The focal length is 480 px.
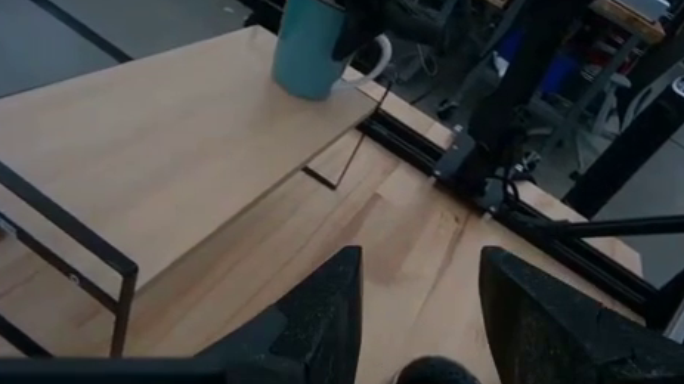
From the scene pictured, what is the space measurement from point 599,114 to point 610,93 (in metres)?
0.138

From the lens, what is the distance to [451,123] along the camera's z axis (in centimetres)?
276.6

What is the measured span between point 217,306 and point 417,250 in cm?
28.5

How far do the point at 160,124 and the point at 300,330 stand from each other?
40.5cm

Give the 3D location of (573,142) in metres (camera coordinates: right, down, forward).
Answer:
(1.496, -0.319, 2.953)

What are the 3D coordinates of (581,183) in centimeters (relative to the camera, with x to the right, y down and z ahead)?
(97.0, -3.3, 185.4)

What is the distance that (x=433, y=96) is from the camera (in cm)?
294.2

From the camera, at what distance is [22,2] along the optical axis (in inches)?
86.57

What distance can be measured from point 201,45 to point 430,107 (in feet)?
7.951

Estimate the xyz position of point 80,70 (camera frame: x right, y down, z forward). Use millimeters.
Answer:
(-1035, -486, 1993)

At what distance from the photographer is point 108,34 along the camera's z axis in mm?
2240

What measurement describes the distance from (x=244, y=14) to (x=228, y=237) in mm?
2578

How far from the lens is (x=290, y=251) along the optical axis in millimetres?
580

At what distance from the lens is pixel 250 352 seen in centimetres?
6.3

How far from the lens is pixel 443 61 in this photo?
3.314 meters

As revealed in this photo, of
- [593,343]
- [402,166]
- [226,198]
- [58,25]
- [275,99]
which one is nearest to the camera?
[593,343]

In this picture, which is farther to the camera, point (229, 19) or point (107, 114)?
point (229, 19)

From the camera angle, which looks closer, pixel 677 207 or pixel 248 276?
pixel 248 276

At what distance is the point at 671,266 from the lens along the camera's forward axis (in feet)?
8.199

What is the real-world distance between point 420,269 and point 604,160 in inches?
57.35

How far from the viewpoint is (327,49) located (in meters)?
0.510

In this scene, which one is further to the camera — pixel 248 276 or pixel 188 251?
pixel 248 276

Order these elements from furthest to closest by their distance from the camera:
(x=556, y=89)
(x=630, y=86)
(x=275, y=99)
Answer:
1. (x=556, y=89)
2. (x=630, y=86)
3. (x=275, y=99)
